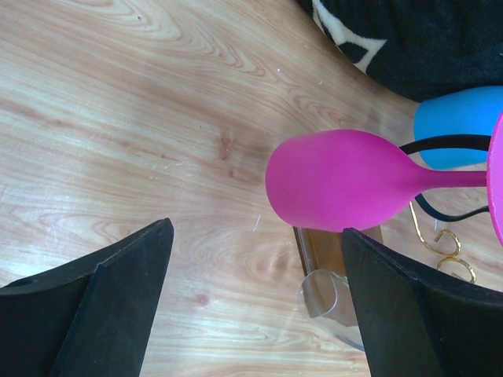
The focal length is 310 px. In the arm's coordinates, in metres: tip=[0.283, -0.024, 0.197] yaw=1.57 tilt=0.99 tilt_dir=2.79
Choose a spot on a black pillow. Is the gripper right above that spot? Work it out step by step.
Black pillow: at (425, 49)
Going straight down, the gripper lands at: (172, 212)
Gap right in the picture ≈ 0.206 m
Gap up in the picture ≈ 0.165 m
Picture right, in the arm's axes = (cos(yaw), sin(yaw)) = (cos(1.57), sin(1.57)) = (0.001, 1.000)
Picture up, in the arm's axes = (-sin(yaw), cos(yaw)) = (-1.000, 0.001)
Move = gap right * picture right + gap up * picture up = 0.206 * (0.001, 1.000) + 0.165 * (-1.000, 0.001) = (-0.165, 0.206) m
Target = tip + move = (0.283, -0.024) + (-0.165, 0.206) = (0.118, 0.182) m
Length of the move = sqrt((-0.165)^2 + 0.206^2) = 0.264 m
Lined up (within 0.02 m)? 0.264 >= 0.02, so no
